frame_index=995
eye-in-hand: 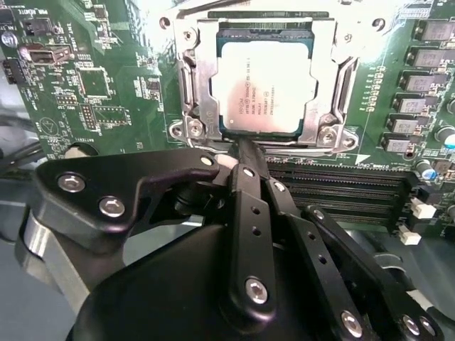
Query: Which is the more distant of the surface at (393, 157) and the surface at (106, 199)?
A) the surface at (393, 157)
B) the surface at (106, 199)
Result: A)
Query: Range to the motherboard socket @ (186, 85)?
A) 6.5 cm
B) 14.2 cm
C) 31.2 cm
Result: B)
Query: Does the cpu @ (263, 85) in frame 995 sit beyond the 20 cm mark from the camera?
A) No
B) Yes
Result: A)
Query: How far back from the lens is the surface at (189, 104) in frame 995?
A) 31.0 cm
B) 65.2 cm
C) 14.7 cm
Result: C)
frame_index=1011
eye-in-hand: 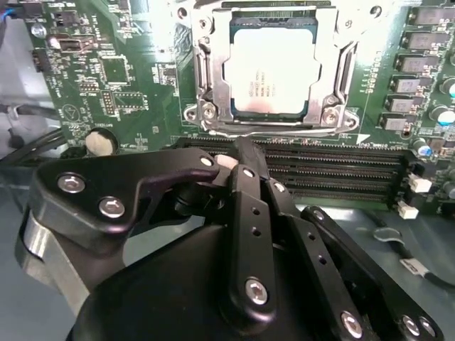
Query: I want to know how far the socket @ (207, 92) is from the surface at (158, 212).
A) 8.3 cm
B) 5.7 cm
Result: A)
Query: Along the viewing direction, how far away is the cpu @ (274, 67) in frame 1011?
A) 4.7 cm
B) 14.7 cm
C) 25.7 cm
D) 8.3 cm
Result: B)
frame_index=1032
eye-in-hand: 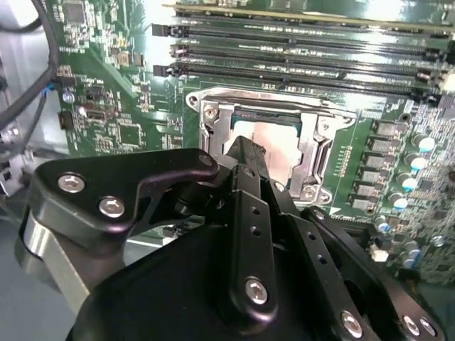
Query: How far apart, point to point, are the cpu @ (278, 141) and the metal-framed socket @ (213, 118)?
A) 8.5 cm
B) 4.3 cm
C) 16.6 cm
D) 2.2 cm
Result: B)
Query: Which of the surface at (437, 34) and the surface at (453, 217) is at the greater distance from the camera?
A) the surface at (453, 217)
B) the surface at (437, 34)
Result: A)
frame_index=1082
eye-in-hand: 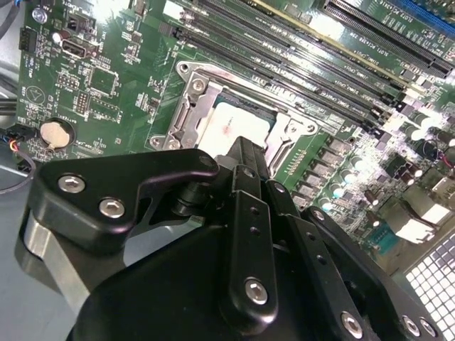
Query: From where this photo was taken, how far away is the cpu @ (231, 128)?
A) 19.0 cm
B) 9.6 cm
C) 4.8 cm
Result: A)
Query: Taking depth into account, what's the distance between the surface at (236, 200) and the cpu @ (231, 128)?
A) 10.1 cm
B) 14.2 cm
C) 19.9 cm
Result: A)
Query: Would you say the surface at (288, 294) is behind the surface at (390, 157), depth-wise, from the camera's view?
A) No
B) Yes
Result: A)
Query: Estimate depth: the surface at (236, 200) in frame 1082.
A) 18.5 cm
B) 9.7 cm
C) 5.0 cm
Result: B)
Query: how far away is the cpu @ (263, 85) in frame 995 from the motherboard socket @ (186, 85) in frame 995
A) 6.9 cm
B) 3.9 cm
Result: B)
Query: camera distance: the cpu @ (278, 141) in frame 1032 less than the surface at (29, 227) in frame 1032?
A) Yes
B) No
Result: B)
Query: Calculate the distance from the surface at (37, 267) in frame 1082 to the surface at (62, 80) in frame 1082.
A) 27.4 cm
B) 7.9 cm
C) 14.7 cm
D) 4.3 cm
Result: C)
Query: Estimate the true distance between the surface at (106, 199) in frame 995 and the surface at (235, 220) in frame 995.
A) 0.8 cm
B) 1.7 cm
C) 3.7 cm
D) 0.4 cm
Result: C)
